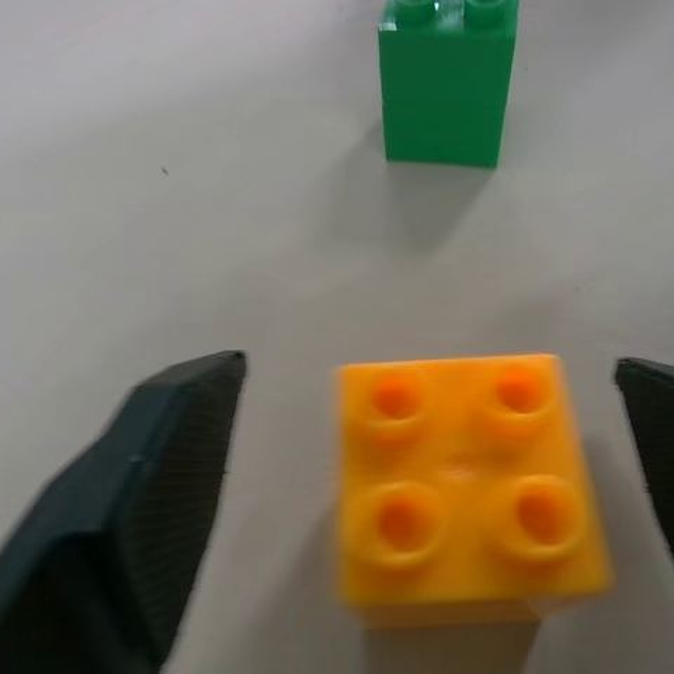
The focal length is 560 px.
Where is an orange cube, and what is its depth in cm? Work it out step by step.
Position in the image: (469, 523)
Endpoints: (340, 496), (589, 485)
Size in pixels = sqrt((589 - 340)^2 + (496 - 485)^2) = 249 px
Physical size: about 3.6 cm
Depth = focal length * physical size / size in pixels = 560 * 3.6 / 249 = 8.1 cm
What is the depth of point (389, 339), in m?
0.128
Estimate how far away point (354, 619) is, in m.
0.096
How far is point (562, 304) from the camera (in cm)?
12.8
